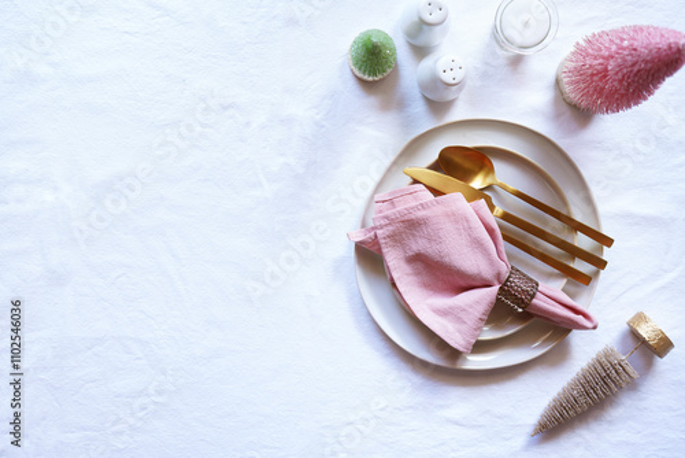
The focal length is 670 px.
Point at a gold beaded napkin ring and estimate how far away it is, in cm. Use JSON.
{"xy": [517, 290], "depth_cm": 70.2}
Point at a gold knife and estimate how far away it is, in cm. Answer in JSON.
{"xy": [499, 213], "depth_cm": 72.7}
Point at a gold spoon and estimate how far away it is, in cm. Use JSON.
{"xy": [487, 177], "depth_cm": 73.1}
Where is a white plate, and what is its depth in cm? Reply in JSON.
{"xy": [518, 177], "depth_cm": 73.9}
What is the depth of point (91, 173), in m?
0.773
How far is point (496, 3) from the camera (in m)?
0.759
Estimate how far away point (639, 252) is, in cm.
75.6
